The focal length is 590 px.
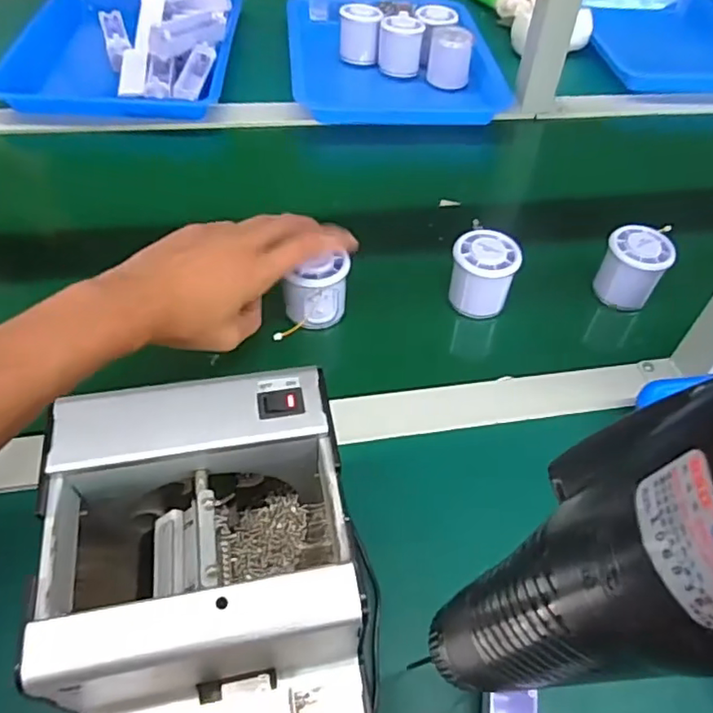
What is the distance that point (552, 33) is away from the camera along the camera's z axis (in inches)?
27.06

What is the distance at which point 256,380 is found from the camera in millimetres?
284

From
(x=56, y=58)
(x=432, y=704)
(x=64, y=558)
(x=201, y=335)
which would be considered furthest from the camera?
(x=56, y=58)

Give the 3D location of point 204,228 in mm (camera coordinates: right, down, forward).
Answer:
(-108, -92, 438)

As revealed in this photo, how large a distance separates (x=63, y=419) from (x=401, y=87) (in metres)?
0.728

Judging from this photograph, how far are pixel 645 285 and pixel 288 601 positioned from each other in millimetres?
446

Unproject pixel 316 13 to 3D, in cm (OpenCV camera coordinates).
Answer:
(-5.6, -51.6, 91.1)

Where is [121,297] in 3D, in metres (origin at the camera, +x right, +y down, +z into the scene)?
(-0.144, -0.036, 0.376)

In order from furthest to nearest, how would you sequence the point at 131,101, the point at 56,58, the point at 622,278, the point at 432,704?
the point at 56,58 → the point at 131,101 → the point at 622,278 → the point at 432,704

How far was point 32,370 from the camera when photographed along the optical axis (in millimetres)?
337

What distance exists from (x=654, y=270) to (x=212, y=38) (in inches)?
24.02

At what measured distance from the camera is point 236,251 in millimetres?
421

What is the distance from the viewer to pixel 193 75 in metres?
0.748

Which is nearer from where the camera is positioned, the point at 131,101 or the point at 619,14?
the point at 131,101

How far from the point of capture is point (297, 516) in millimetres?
321

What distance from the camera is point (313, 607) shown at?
8.87 inches

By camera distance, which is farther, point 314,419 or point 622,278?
point 622,278

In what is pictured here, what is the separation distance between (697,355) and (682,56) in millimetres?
883

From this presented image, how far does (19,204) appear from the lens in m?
1.325

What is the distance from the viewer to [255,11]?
2.876 feet

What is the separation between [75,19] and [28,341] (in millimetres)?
731

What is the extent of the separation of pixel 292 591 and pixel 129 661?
0.201 ft

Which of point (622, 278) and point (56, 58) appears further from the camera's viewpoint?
point (56, 58)
